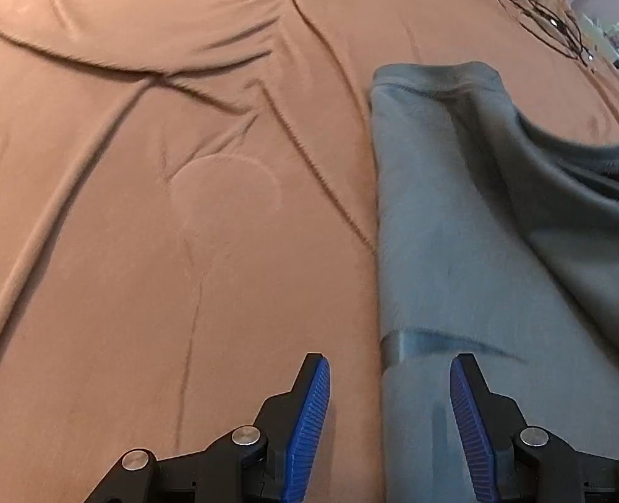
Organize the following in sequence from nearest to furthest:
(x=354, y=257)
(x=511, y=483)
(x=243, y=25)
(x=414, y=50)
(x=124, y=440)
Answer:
(x=511, y=483) < (x=124, y=440) < (x=354, y=257) < (x=243, y=25) < (x=414, y=50)

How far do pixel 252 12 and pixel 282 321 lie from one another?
0.239 m

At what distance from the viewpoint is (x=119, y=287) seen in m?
0.140

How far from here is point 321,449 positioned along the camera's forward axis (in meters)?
0.132

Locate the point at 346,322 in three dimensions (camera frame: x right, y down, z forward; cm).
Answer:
(1.6, 3.0, 16.1)

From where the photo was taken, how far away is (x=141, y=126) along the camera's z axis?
17.7 centimetres

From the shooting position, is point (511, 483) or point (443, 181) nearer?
point (511, 483)

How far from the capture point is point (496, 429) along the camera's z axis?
71 millimetres

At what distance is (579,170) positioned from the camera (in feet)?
0.587

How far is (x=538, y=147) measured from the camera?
18.6 cm

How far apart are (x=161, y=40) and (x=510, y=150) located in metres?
0.229

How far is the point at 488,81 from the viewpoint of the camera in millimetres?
207

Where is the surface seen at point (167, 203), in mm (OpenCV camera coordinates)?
(-65, -21, 162)

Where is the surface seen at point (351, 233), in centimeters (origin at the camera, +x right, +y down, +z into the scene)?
(2.0, -0.9, 18.4)

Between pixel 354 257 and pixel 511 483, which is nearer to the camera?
pixel 511 483

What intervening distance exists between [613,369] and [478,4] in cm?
53.5

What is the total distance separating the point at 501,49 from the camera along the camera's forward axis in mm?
383

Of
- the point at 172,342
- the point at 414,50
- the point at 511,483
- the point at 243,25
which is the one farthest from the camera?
the point at 414,50

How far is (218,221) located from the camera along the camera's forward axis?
166 millimetres

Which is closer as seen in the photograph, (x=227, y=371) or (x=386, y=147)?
(x=227, y=371)

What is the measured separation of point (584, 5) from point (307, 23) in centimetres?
162.6

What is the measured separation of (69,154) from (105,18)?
0.128 m
